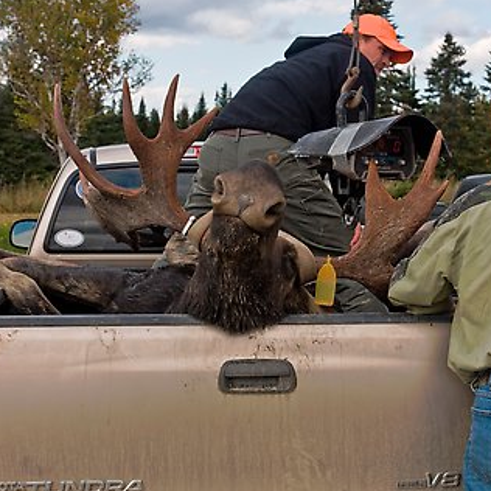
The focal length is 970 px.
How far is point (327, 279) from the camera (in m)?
3.96
